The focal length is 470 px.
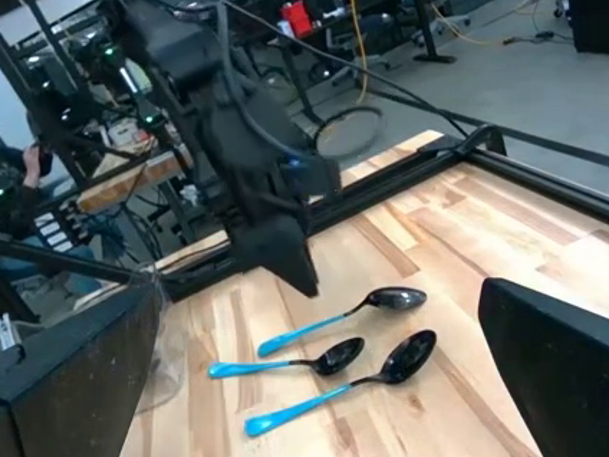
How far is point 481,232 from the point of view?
59.2 cm

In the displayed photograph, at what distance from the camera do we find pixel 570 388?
0.081 metres

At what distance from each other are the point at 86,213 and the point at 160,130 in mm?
412

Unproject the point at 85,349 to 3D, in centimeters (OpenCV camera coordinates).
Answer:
(-3.5, 1.9, 7.3)

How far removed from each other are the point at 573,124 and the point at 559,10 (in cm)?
233.3

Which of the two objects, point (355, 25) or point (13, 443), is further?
point (355, 25)

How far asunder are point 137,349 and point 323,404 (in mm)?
392

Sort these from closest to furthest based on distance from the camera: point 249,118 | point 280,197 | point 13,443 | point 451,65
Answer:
point 13,443 < point 249,118 < point 280,197 < point 451,65

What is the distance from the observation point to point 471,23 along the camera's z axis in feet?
18.232

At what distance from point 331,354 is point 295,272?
9.4 cm

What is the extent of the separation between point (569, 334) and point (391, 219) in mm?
630

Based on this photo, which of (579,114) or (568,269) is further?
(579,114)

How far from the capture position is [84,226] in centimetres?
188.2

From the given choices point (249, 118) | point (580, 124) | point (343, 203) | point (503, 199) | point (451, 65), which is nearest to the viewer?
point (249, 118)

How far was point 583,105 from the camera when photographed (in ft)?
9.404

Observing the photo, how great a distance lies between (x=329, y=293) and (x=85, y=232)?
158.7 centimetres

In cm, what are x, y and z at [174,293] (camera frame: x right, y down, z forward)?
(-20.6, 10.3, 73.4)

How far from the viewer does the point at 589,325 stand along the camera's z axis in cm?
8.1

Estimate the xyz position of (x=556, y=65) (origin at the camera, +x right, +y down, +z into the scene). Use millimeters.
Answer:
(1898, -1230, 3603)

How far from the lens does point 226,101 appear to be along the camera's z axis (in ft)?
1.275

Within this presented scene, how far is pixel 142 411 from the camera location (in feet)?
1.765

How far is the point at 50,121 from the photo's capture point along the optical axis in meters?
1.986

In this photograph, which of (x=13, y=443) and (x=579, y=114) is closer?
(x=13, y=443)
